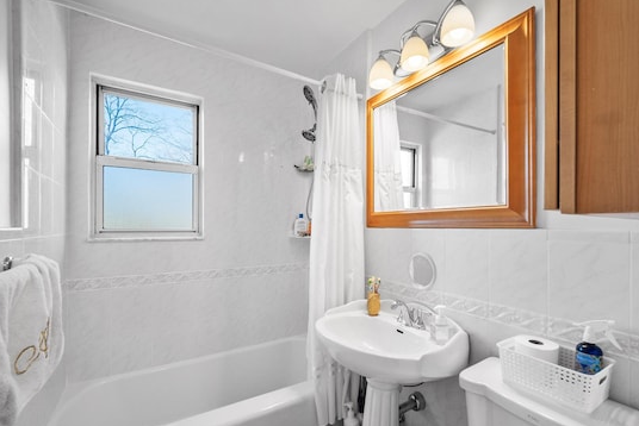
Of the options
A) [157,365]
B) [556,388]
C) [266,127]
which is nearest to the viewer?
[556,388]

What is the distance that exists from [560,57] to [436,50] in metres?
1.02

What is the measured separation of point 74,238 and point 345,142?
158 cm

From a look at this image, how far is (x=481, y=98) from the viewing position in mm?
1182

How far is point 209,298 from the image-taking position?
207 centimetres

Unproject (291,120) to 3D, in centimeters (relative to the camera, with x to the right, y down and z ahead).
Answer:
(-20, -70, 237)

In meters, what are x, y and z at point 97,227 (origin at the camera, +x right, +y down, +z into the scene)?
(-1.29, 0.10, 1.88)

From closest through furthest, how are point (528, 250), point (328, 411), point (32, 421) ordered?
1. point (528, 250)
2. point (32, 421)
3. point (328, 411)

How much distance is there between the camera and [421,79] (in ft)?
4.70

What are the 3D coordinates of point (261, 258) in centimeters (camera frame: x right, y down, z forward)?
(-41, 35, 225)

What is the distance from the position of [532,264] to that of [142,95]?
7.67 feet

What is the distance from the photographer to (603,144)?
44 cm

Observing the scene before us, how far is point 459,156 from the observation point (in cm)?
126

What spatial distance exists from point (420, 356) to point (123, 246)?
1.77 meters

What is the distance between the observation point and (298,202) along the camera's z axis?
7.86ft

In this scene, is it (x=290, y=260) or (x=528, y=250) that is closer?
(x=528, y=250)

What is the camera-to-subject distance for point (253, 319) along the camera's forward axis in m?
2.20

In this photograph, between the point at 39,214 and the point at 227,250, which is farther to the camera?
the point at 227,250

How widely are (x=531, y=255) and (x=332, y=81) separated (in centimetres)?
131

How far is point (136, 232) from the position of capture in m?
2.01

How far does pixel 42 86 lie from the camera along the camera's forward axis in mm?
1274

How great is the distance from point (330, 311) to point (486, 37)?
53.3 inches

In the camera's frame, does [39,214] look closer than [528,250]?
No
